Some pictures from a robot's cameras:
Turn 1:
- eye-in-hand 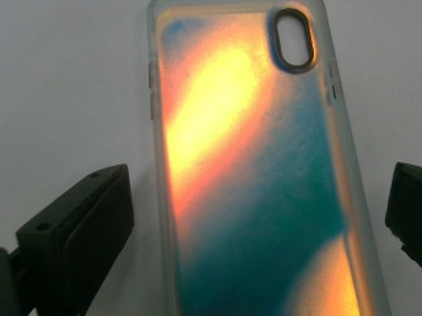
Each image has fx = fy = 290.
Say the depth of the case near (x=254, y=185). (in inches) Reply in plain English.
4.3 inches from the camera.
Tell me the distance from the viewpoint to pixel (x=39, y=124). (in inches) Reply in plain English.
Around 4.5 inches.
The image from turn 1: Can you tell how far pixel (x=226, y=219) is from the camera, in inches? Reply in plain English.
It's roughly 4.2 inches from the lens.
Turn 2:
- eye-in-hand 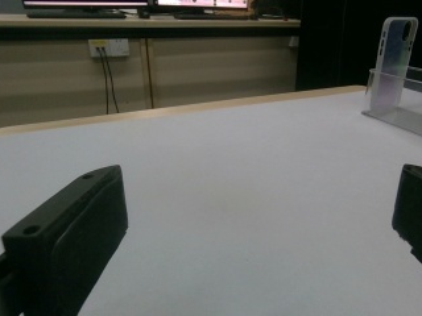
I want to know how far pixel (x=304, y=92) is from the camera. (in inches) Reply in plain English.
Roughly 25.3 inches from the viewpoint.
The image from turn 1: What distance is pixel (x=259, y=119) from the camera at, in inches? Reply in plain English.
4.5 inches, roughly.
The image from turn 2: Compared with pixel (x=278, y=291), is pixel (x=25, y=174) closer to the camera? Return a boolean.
False
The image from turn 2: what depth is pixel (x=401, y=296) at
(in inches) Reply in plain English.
That's 6.8 inches.
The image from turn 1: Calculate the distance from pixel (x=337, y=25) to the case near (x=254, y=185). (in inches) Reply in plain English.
They're about 3.4 inches apart.
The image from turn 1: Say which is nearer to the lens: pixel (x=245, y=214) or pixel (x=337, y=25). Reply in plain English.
Should be pixel (x=245, y=214).
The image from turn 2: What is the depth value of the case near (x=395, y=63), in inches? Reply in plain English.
It's roughly 17.4 inches from the lens.
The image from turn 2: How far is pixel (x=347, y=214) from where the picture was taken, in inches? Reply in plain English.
It's about 9.6 inches away.
